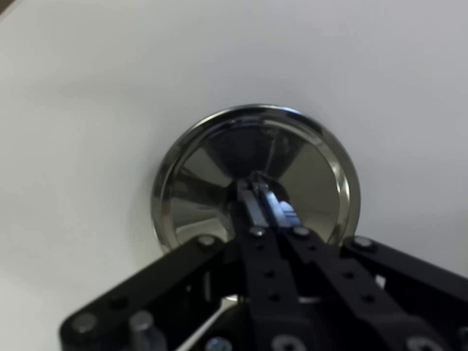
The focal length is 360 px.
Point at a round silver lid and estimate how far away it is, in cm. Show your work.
Pixel: (260, 139)
Edge pixels: (155, 179), (355, 171)
Span in pixels = sqrt((355 - 155)**2 + (179 - 171)**2) = 200 px
Real span ~ 10.4 cm
Distance = focal length * real span / span in pixels = 360 * 10.4 / 200 = 18.7 cm
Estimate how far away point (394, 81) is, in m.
0.179
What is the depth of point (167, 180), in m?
0.188
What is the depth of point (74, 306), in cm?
21.6
